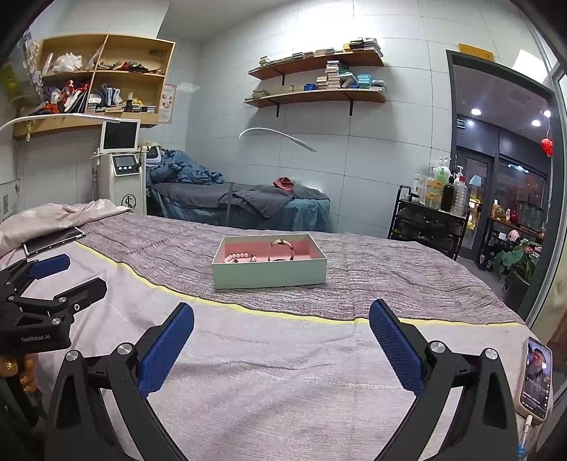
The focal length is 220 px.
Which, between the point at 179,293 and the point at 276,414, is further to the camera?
the point at 179,293

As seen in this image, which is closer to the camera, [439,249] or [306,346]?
[306,346]

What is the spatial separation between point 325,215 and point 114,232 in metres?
1.156

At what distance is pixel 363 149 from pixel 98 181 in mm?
1986

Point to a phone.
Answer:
[537, 380]

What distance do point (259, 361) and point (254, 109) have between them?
7.192 ft

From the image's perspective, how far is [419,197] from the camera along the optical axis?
0.872 m

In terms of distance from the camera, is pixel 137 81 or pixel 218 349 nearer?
pixel 218 349

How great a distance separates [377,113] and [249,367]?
63.10 inches

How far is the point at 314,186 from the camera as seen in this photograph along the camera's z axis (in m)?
1.683

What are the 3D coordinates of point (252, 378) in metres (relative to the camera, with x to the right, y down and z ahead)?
(-0.030, 0.144, 0.178)

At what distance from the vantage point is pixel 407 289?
36.4 cm

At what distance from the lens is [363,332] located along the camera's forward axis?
246 millimetres

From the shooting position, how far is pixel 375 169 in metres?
1.375

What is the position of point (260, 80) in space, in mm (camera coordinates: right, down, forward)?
(-221, -1489, 1810)

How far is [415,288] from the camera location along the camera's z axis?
0.387 meters

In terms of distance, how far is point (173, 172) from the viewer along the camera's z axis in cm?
190.8

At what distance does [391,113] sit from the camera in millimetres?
1214

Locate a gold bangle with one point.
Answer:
(281, 243)

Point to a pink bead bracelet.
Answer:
[237,257]
